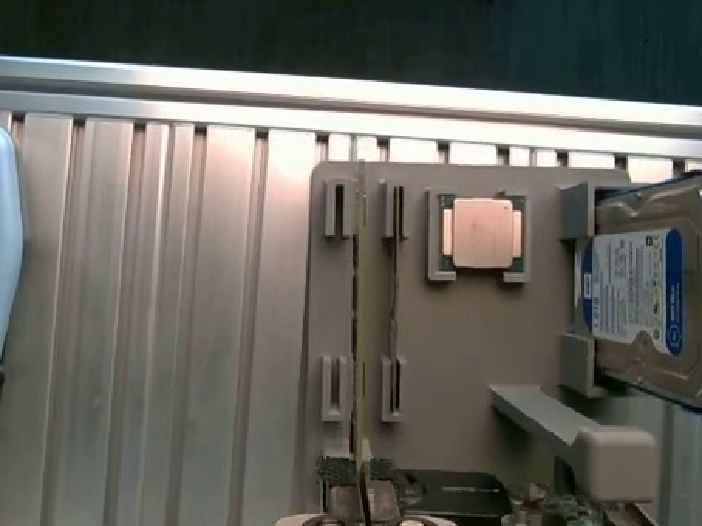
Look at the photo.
Query: Distance of the spot at pixel (186, 257) from the lens?
Result: approx. 391 mm
Query: How far does the spot at pixel (156, 382) lie from the point of view of this shot?
Result: approx. 388 mm
Query: how far away is the spot at pixel (693, 440) from the camera in this shot
Result: approx. 413 mm
Query: What is the depth value of the spot at pixel (180, 471)?
Result: approx. 387 mm
Query: What distance separates the spot at pixel (460, 316) from the camera?
Result: approx. 390 mm
